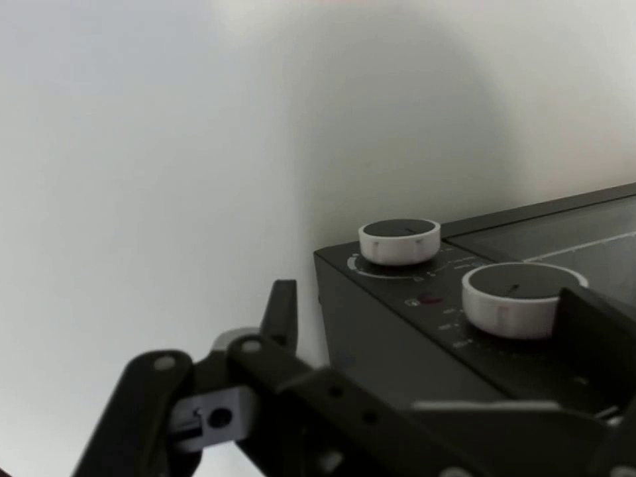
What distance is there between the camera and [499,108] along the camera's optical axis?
13.70 inches

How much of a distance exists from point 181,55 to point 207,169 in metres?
0.063

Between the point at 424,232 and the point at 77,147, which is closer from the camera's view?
the point at 424,232

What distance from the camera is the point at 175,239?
0.283 metres

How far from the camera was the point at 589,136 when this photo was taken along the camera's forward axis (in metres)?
0.380

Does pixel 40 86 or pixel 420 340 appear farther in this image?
pixel 40 86

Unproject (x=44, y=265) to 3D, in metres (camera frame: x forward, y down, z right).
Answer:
(0.263, 0.015, -0.144)

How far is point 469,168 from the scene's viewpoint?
345 millimetres

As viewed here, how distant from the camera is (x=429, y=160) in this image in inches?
13.12

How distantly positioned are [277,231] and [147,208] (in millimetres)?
76

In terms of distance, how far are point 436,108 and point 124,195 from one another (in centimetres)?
20.7

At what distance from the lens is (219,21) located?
278 millimetres

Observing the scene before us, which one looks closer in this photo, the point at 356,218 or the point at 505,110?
the point at 356,218

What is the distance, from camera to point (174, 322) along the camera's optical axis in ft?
0.945

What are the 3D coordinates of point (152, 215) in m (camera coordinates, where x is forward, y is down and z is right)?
(0.277, -0.013, -0.093)

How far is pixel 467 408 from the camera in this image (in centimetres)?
9.5

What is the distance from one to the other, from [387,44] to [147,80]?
149 millimetres

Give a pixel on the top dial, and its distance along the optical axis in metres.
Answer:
[400, 243], 0.232 metres
